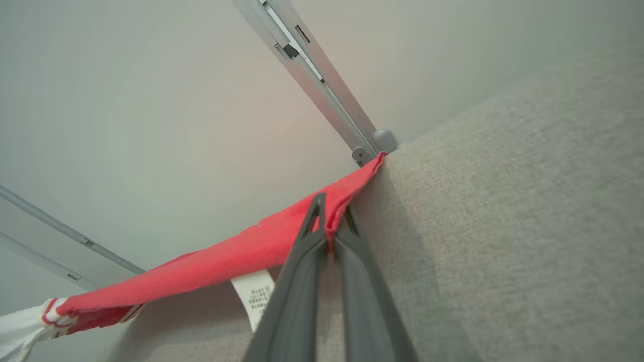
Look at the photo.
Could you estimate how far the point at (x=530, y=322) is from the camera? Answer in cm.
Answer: 8.5 cm
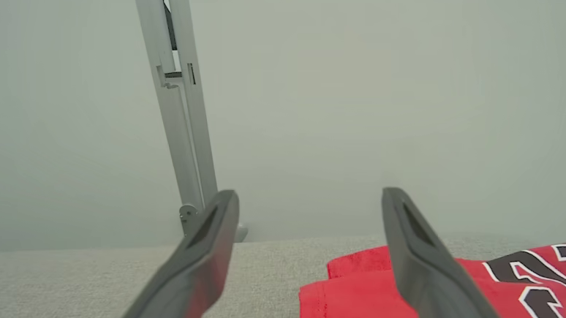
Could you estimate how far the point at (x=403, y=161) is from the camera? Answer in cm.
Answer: 68.0 cm
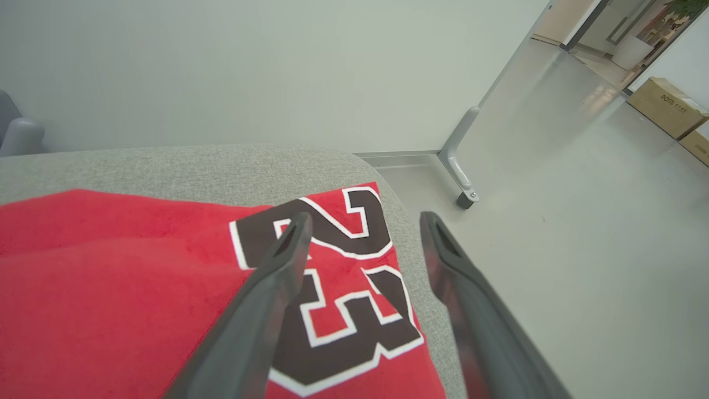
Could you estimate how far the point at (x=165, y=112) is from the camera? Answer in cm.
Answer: 47.4 cm
